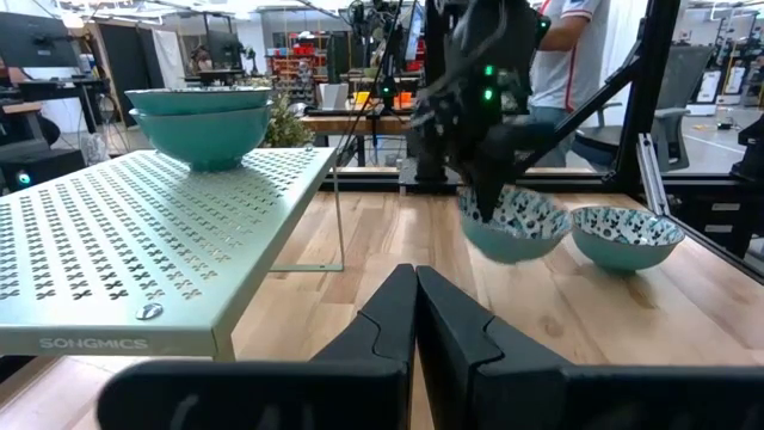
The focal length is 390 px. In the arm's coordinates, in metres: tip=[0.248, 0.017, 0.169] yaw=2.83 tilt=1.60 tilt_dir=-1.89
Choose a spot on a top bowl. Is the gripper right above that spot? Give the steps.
Top bowl: at (213, 99)
Spot straight below the gripper: below the image
Offset right in the image: about -0.153 m
Offset up in the image: about 0.238 m
Image right, in the arm's axes = (cos(yaw), sin(yaw)) = (cos(2.83), sin(2.83)) = (-0.952, 0.307)
Image up, in the arm's axes = (-sin(yaw), cos(yaw)) = (-0.307, -0.952)
Move = offset right * image right + offset up * image up = -0.153 * (-0.952, 0.307) + 0.238 * (-0.307, -0.952) = (0.073, -0.274) m
Goal = tip + move = (0.248, 0.017) + (0.073, -0.274) = (0.321, -0.257) m
Length of the move = sqrt(0.073^2 + (-0.274)^2) = 0.284 m
Lined up (within 0.02 m)? 0.284 >= 0.02, so no
